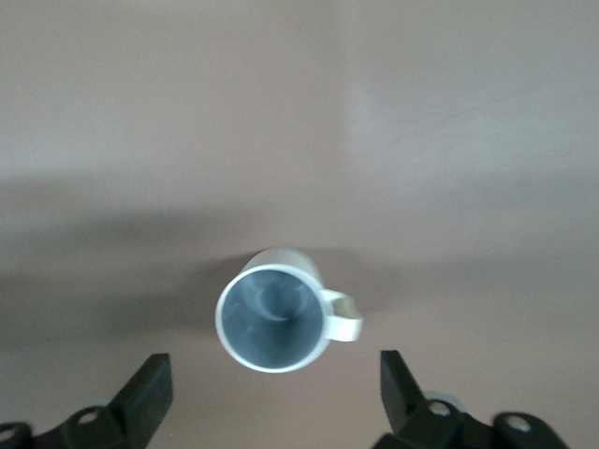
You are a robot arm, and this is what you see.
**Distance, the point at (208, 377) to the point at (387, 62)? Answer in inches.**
13.7

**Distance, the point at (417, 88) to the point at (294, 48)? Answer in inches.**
4.6

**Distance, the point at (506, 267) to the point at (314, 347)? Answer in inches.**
8.5

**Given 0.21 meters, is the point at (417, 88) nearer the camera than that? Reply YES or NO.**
NO

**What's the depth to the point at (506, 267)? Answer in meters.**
0.350

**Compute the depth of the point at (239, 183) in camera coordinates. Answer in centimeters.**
33.7

